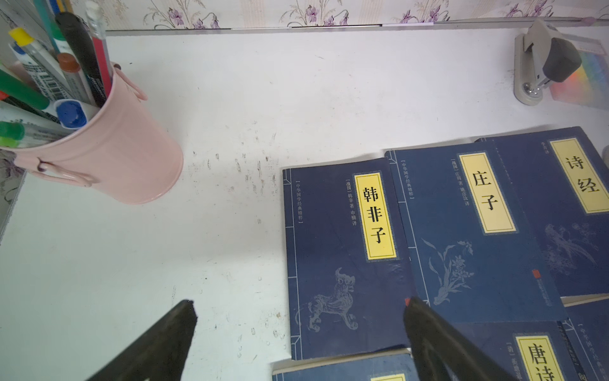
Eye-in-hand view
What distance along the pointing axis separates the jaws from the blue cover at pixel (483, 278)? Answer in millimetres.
93 mm
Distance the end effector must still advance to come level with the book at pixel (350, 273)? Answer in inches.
3.8 in
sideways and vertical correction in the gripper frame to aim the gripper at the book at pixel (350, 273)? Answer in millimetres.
Right: 50 mm and down: 85 mm
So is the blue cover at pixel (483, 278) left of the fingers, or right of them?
Right
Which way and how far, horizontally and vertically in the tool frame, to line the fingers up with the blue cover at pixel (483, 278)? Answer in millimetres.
Right: 185 mm and down: 87 mm
